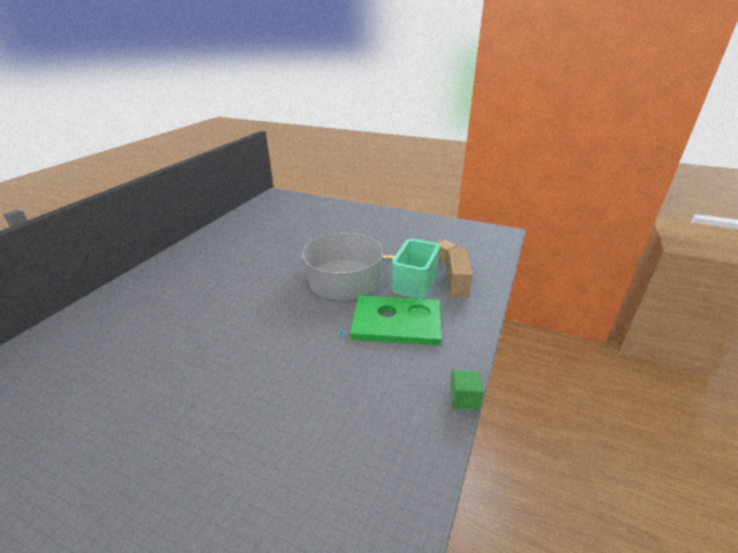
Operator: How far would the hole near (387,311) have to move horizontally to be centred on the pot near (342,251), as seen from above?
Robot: Around 6 inches
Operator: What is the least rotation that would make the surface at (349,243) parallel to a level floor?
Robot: Around 85 deg
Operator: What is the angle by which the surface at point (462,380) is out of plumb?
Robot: Around 90 deg
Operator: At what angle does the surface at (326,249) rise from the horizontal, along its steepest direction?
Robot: Around 84 deg
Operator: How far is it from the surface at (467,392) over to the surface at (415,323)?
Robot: Around 7 inches
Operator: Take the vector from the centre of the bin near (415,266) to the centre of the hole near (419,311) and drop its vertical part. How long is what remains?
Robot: Around 5 inches
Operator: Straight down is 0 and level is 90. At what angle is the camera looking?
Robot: Around 57 deg
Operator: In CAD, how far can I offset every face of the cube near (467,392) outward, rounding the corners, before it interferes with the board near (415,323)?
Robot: Around 4 inches
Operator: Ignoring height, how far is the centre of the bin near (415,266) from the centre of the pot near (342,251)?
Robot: Around 6 inches
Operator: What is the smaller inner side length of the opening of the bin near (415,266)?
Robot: Around 2 inches
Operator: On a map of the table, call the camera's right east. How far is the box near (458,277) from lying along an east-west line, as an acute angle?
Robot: Around 85 deg
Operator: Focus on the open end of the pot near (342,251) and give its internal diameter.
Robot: Around 6 inches
